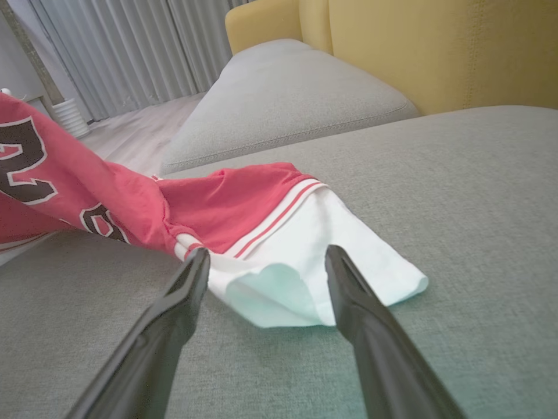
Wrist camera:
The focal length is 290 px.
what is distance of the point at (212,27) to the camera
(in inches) about 124.0 in
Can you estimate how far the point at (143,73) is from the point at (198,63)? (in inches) about 25.9 in
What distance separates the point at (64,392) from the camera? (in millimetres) about 148 mm
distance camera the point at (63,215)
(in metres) about 0.200 m
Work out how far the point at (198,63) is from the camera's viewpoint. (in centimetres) about 331.7 cm
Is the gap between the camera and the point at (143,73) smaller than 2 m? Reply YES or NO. NO
